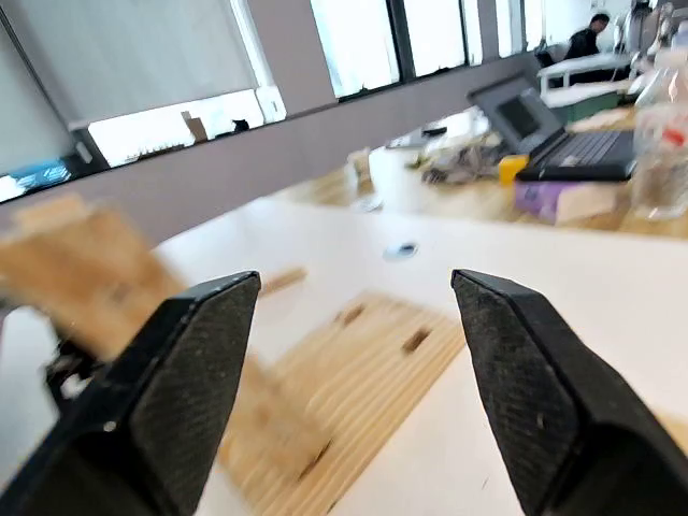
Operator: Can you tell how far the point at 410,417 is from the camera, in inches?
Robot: It's roughly 11.2in from the lens.
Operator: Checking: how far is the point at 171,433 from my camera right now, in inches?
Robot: Somewhere near 2.3in.
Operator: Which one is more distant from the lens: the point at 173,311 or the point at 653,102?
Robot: The point at 653,102 is farther.
